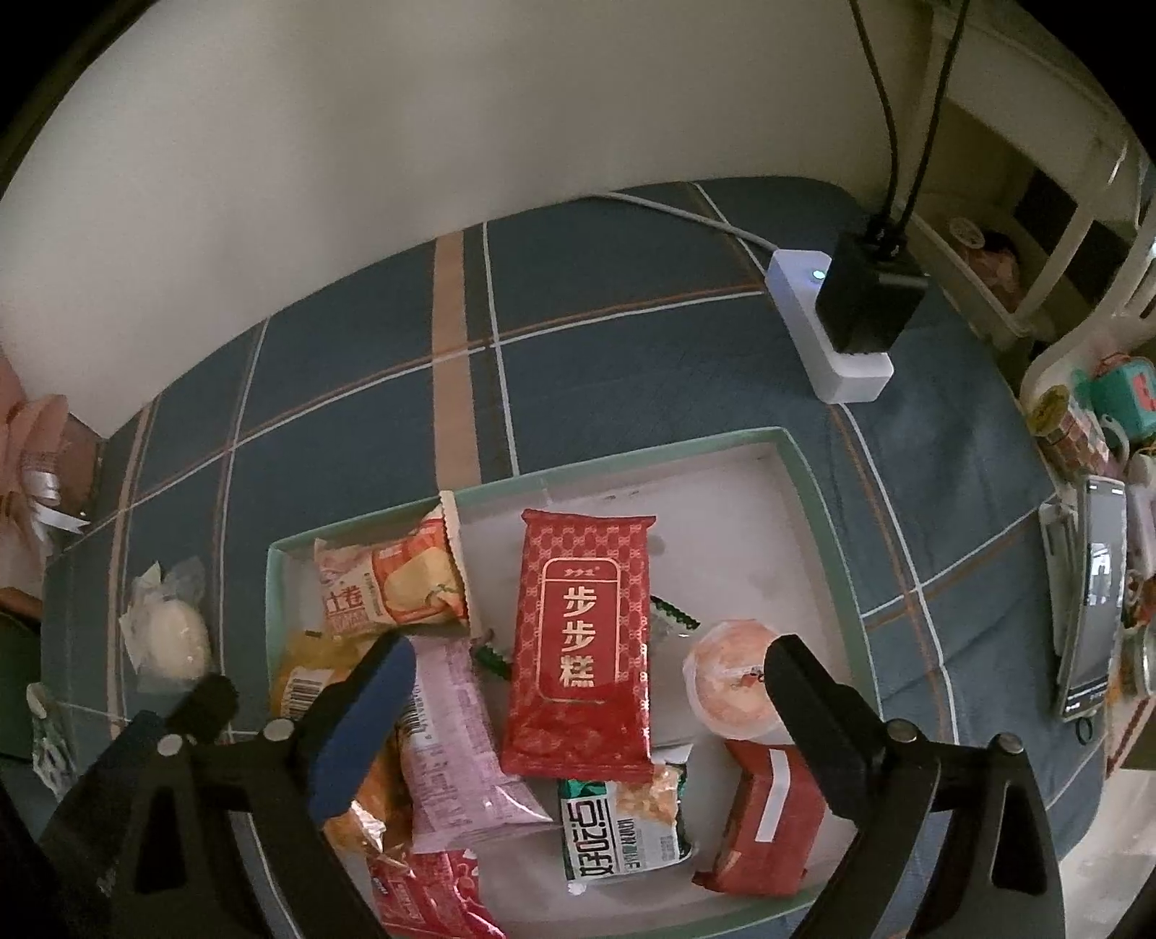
Considering only the image's vertical axis, to reach the green cracker packet at (620, 829), which way does the tray at (736, 500) need to move? down
To reach where the green cracker packet at (620, 829) sits, must the tray at (736, 500) move closer to the camera or farther from the camera? closer
Looking at this image, is the red packet at (579, 695) too wide for a gripper whose fingers open to 7.9 centimetres? no
what move in the camera's directions, left/right, up/down and forward/back, gets the red packet at (579, 695) to where the green cracker packet at (620, 829) is? In cm, please. A rough figure will do. right by 2 centimetres, down by 6 centimetres and back by 2 centimetres
